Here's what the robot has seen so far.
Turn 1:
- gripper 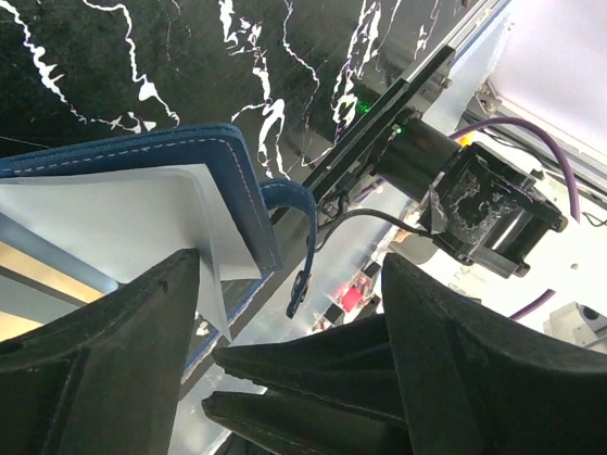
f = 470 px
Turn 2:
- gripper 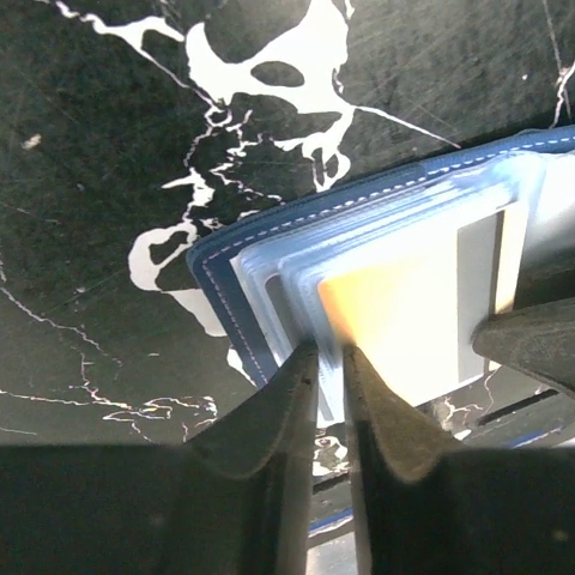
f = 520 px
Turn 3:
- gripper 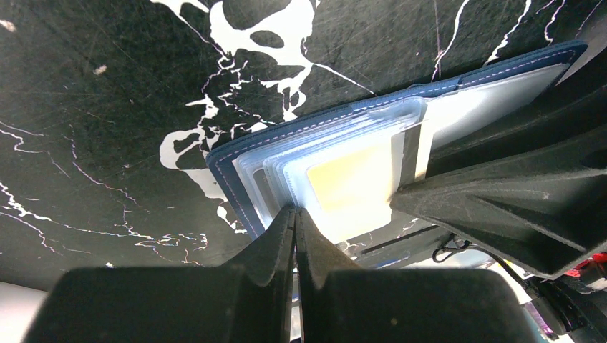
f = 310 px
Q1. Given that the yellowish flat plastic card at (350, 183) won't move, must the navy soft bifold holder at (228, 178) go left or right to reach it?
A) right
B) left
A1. A

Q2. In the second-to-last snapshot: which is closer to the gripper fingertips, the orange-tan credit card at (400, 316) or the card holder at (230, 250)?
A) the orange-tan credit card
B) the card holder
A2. A

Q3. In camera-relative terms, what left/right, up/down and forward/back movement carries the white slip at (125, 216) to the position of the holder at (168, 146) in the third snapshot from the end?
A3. 1.9cm to the right, 1.8cm up, 2.4cm back

